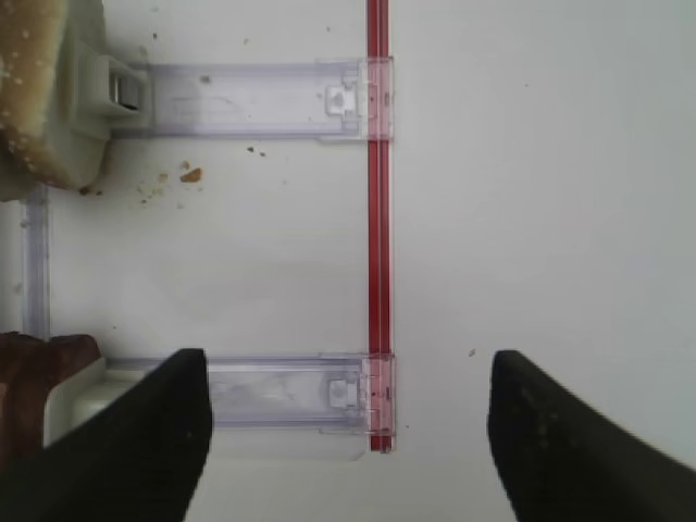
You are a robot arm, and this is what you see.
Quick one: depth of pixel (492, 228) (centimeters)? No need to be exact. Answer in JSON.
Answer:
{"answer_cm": 26}
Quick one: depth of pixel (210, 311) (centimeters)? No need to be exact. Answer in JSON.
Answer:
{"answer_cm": 26}
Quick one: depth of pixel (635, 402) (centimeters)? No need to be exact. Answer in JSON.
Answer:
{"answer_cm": 26}
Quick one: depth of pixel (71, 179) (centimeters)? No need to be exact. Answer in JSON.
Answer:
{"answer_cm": 21}
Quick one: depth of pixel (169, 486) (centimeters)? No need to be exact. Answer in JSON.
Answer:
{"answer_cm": 10}
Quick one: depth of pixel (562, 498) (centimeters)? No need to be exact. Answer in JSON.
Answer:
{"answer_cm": 8}
